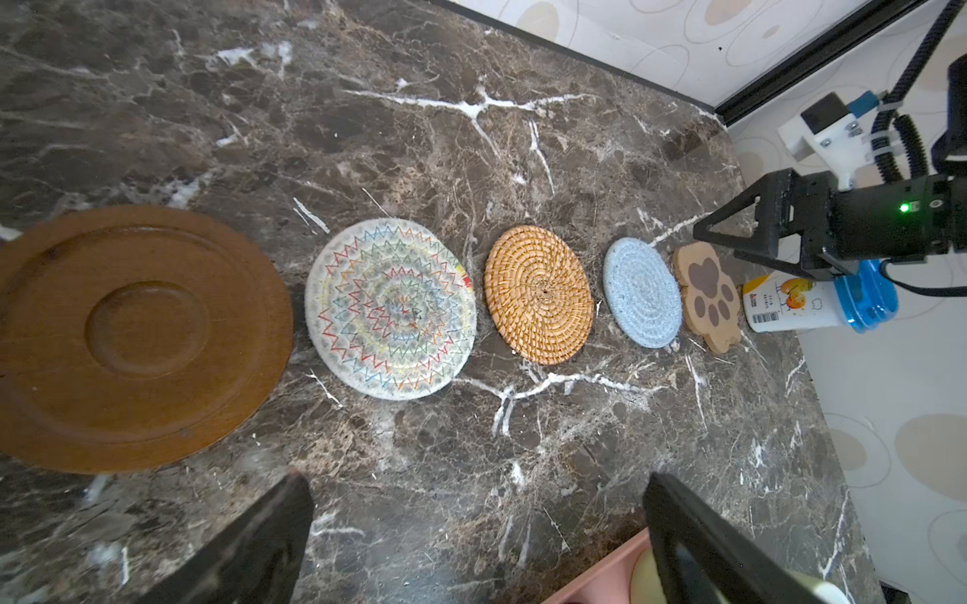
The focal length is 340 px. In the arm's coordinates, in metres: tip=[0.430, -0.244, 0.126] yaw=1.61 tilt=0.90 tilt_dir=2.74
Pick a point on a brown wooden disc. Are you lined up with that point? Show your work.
Brown wooden disc: at (146, 309)
Spot straight below the gripper: (377, 462)
Offset right in the picture ≈ -0.110 m
Offset up in the picture ≈ 0.065 m
Picture right, in the arm's axes = (cos(yaw), sin(yaw)) = (cos(1.61), sin(1.61)) = (-0.039, 0.999)
Picture up, in the arm's axes = (-sin(yaw), cos(yaw)) = (-0.999, -0.039)
Move = offset right * picture right + offset up * picture up = -0.110 * (-0.039, 0.999) + 0.065 * (-0.999, -0.039) = (-0.061, -0.112) m
New position = tip + move = (0.430, -0.244) + (-0.061, -0.112) = (0.369, -0.356) m
Length of the move = sqrt((-0.061)^2 + (-0.112)^2) = 0.128 m
Lined up (within 0.02 m)? 0.128 >= 0.02, so no
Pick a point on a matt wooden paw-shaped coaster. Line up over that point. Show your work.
Matt wooden paw-shaped coaster: at (710, 298)
Spot straight below the gripper: (377, 462)
Offset right in the picture ≈ 0.360 m
Offset up in the picture ≈ 0.144 m
Picture right, in the arm's axes = (cos(yaw), sin(yaw)) = (cos(1.61), sin(1.61)) = (-0.039, 0.999)
Picture up, in the arm's axes = (-sin(yaw), cos(yaw)) = (-0.999, -0.039)
Move = offset right * picture right + offset up * picture up = 0.360 * (-0.039, 0.999) + 0.144 * (-0.999, -0.039) = (-0.158, 0.354) m
New position = tip + move = (0.430, -0.244) + (-0.158, 0.354) = (0.272, 0.110) m
Length of the move = sqrt((-0.158)^2 + 0.354^2) = 0.388 m
Already lined up (within 0.02 m)? 0.388 >= 0.02, so no
